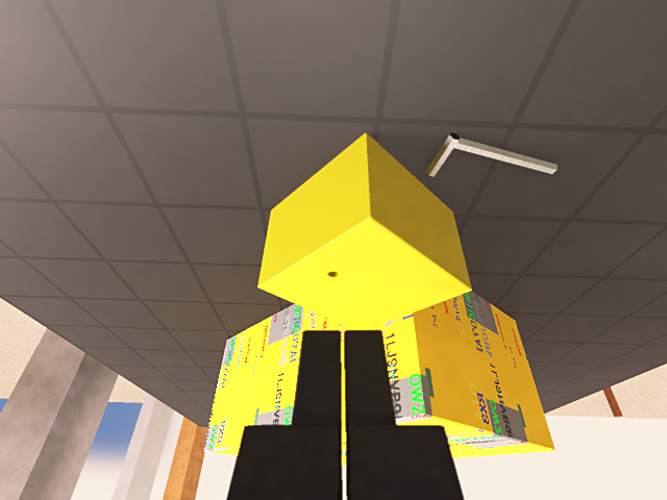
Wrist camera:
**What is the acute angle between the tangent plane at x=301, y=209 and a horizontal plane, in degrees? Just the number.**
90

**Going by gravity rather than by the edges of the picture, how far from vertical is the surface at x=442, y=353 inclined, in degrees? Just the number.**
0

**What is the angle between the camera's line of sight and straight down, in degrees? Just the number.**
54

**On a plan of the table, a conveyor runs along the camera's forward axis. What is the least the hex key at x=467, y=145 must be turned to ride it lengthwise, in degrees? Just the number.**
75

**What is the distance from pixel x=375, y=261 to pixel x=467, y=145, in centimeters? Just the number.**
6

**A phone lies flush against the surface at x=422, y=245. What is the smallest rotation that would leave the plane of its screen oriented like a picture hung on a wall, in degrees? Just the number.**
0

